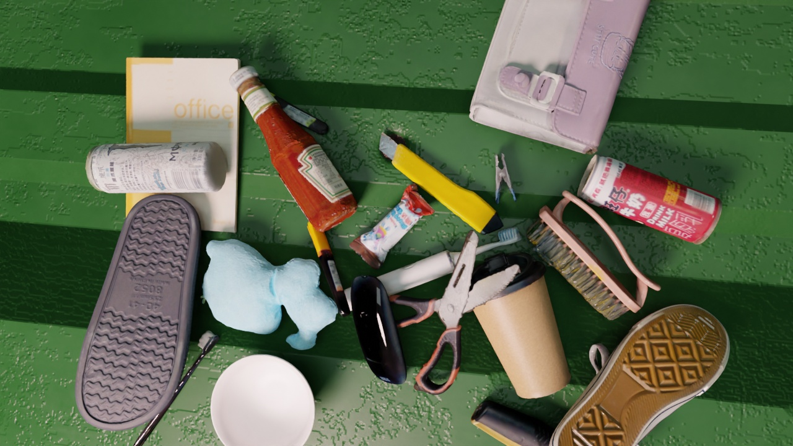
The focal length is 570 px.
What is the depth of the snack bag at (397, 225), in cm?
65.1
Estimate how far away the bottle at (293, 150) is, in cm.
64.8
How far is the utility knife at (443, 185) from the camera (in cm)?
65.1
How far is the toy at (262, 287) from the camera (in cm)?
65.8
